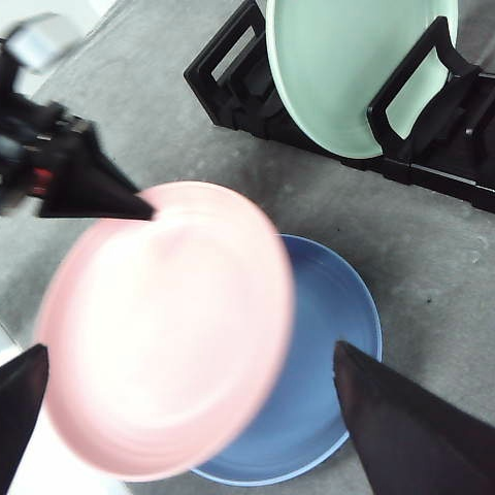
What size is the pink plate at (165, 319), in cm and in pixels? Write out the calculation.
True span ≈ 19.8 cm
Edges: (96, 467), (233, 192)
Span in the image = √((233 - 96)² + (467 - 192)²) = 307 px
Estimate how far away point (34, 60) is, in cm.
29.3
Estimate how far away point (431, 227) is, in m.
0.364
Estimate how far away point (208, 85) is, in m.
0.515
